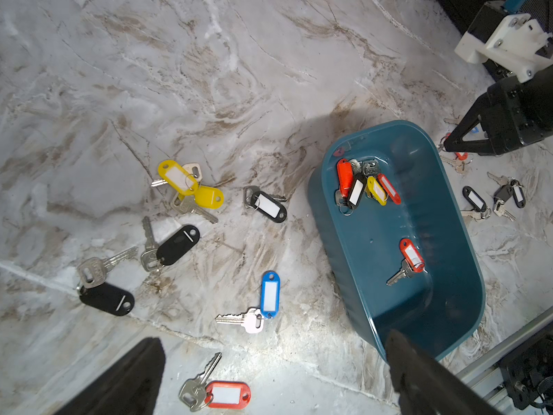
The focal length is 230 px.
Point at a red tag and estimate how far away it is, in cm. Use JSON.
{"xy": [414, 258], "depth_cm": 32.3}
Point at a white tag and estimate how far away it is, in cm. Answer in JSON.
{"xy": [264, 203], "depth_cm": 27.5}
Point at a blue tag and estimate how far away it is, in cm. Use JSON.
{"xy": [271, 278], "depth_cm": 27.0}
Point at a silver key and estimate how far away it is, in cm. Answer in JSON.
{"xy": [250, 320], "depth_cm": 25.9}
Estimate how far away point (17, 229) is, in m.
0.213
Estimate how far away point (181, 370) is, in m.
0.236
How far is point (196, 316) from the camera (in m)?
0.245
